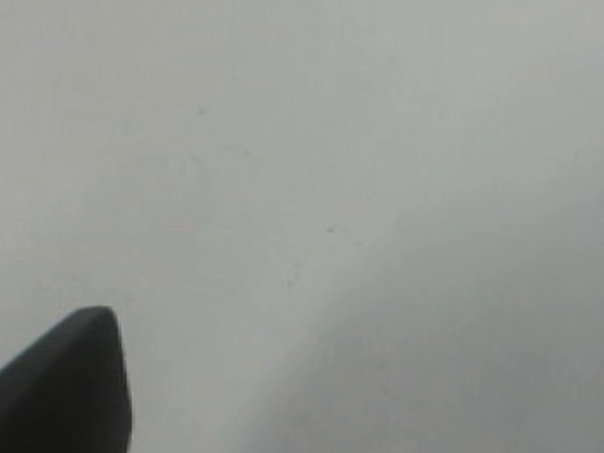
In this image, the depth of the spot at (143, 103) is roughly 12 inches.
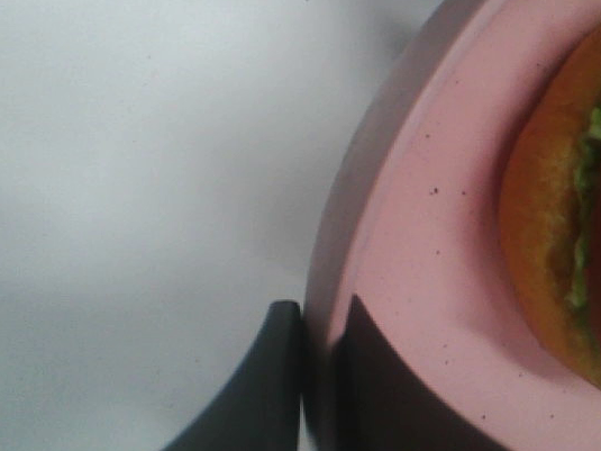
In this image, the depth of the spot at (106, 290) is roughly 8 inches.
